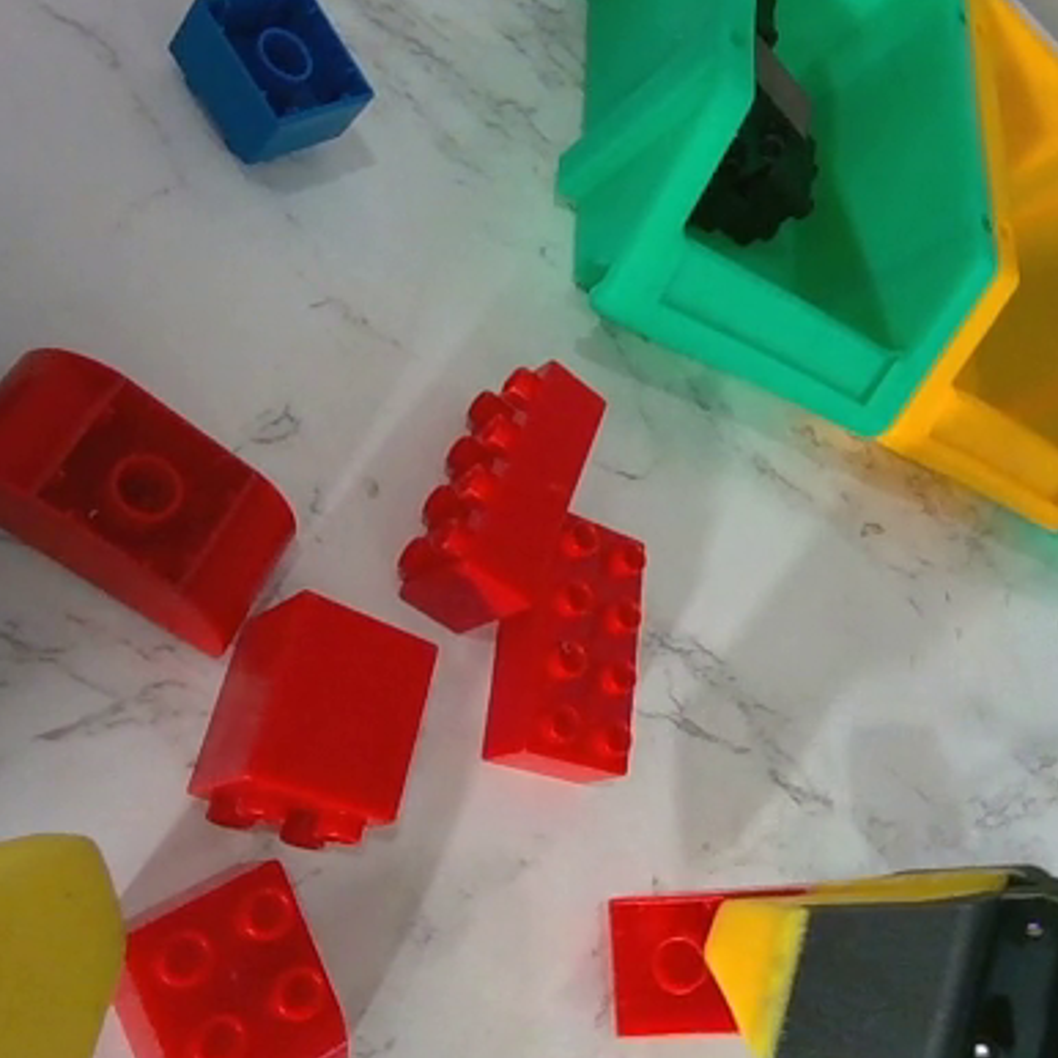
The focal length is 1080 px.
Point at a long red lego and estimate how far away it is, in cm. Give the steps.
Location: (72, 456)
Edges: (68, 567), (168, 409)
Span in the image = sqrt((168 - 68)^2 + (567 - 409)^2) = 187 px
True span ≈ 3.5 cm
Depth = focal length * true span / span in the image = 1080 * 3.5 / 187 = 20.2 cm
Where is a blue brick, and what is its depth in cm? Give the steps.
Location: (259, 53)
Edges: (203, 109), (329, 26)
Span in the image = sqrt((329 - 203)^2 + (109 - 26)^2) = 151 px
True span ≈ 3.7 cm
Depth = focal length * true span / span in the image = 1080 * 3.7 / 151 = 26.5 cm
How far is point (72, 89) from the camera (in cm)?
23.5
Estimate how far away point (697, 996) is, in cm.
25.7
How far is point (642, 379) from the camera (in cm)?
33.4
